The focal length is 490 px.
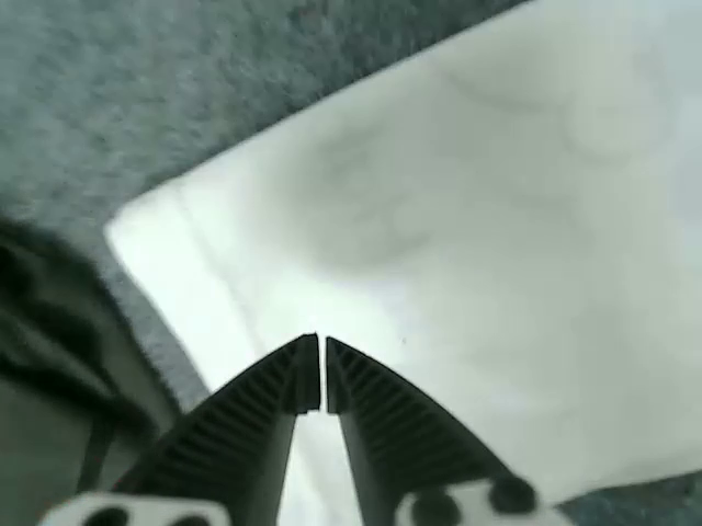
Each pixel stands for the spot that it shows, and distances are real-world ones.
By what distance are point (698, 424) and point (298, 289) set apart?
0.136m

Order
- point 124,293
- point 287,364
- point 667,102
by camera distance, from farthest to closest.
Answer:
point 124,293 → point 667,102 → point 287,364

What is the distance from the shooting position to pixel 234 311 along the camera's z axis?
0.529 feet

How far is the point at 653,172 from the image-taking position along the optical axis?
0.477 feet

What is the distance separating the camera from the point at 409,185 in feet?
0.493

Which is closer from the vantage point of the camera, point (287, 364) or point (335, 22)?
point (287, 364)

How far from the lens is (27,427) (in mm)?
150

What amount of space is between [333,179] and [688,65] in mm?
106

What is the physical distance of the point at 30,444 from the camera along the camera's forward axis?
15.1 centimetres

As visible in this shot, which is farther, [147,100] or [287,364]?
[147,100]

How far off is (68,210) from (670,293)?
7.45 inches

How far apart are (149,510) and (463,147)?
12.1 cm

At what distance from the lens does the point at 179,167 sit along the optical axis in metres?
0.154

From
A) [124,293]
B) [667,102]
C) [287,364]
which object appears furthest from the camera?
[124,293]

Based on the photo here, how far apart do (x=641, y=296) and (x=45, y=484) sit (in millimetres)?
195

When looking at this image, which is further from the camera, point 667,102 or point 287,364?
point 667,102

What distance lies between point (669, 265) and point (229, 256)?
0.135 m

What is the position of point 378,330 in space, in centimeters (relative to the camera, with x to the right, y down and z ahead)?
(1.0, 2.1, 15.9)

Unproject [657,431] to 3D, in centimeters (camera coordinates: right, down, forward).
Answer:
(10.0, 5.4, 16.1)

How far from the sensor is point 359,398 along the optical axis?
108 millimetres

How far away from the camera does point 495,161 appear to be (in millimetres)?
148

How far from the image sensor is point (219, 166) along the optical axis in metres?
0.153

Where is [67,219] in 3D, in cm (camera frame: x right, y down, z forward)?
(-9.0, -1.4, 15.9)
